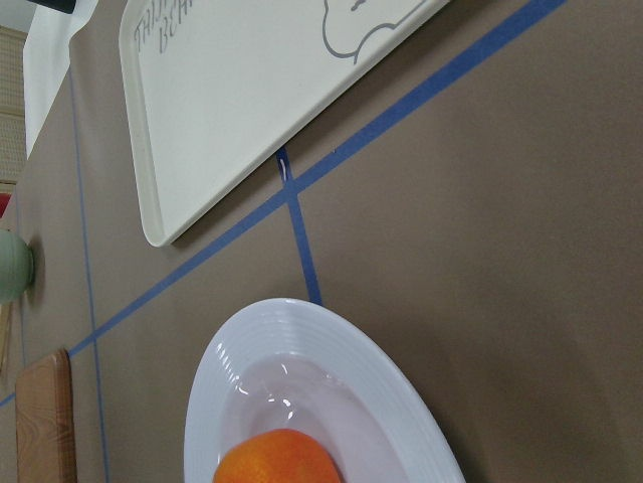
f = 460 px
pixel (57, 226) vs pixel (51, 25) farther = pixel (51, 25)
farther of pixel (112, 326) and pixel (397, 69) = pixel (112, 326)
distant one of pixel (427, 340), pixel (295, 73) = pixel (295, 73)
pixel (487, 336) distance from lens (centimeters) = 19.7
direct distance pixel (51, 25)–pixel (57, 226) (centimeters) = 78.5
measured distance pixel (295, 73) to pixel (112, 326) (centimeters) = 38.0
